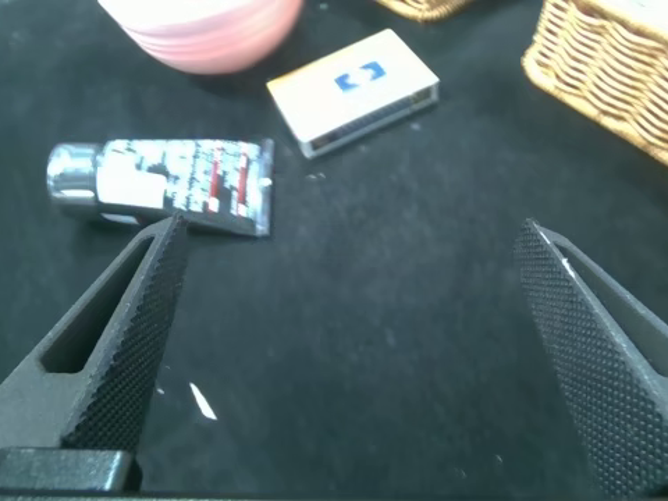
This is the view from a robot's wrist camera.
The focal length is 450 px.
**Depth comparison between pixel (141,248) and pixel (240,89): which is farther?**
Pixel (240,89)

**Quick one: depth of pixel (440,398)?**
211 mm

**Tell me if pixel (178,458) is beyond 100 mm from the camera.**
Yes

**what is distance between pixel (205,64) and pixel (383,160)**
138 mm

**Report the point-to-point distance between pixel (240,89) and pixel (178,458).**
251 mm

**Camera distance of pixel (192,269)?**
264 mm

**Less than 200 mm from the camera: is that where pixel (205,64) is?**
No

